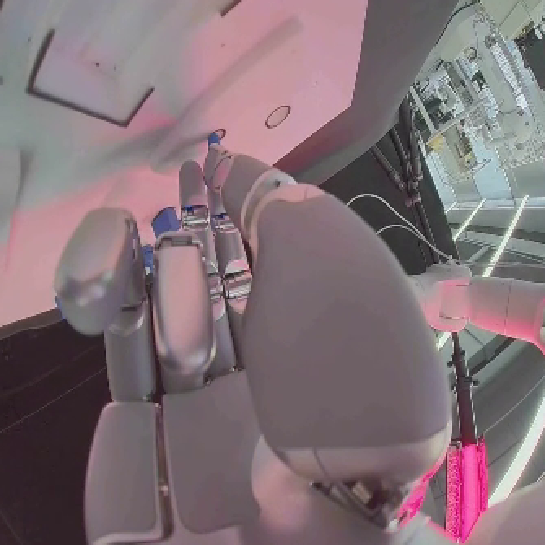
What depth would a depth sensor at the camera report for the spot at pixel (353, 183), in metres? -> approx. 0.65 m
For this image, determine the depth of the spot at pixel (412, 56). Use metres. -> approx. 0.18 m
What's the extra depth of the spot at pixel (361, 137) beyond the spot at pixel (230, 65), in metres? -> approx. 0.32 m
Which one is closer to the lens, the spot at pixel (449, 145) or the spot at pixel (205, 122), in this image? -> the spot at pixel (205, 122)
